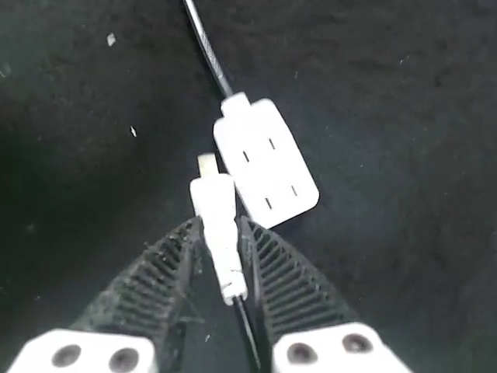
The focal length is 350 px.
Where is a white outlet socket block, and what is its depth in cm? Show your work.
Position in the image: (276, 188)
Endpoints: (233, 96), (290, 217)
Size in the image = √((290 - 233)² + (217 - 96)²) = 134 px
True size ≈ 5.7 cm
Depth = focal length · true size / size in the image = 350 · 5.7 / 134 = 14.9 cm
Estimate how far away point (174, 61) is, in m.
0.158
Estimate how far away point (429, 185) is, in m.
0.169
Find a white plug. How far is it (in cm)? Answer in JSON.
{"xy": [211, 190], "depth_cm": 12.6}
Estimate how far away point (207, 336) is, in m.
0.164
